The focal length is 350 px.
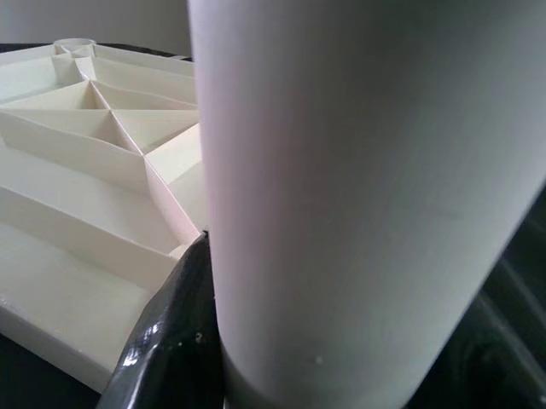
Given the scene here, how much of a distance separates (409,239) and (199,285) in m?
0.037

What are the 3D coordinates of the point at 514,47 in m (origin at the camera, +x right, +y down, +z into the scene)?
(0.029, -0.018, 0.041)

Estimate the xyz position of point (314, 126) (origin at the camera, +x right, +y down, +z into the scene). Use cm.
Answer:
(0.6, -1.0, 4.7)

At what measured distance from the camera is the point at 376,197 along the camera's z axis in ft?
0.161

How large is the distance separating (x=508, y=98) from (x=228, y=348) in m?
0.057

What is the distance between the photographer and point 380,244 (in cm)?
5.2

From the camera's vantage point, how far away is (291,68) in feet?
0.149

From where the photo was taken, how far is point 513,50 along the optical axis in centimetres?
4.1

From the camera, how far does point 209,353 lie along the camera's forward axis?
5.9 cm

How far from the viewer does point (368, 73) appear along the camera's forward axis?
0.042 meters

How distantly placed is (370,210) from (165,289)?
4.1 centimetres

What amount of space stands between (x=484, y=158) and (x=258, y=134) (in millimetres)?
32

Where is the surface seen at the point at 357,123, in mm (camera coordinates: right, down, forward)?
(11, -10, 45)

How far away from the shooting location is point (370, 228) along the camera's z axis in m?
0.051

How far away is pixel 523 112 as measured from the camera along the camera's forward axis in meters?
0.044

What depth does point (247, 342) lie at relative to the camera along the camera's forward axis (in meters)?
0.057

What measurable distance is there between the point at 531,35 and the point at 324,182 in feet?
0.099
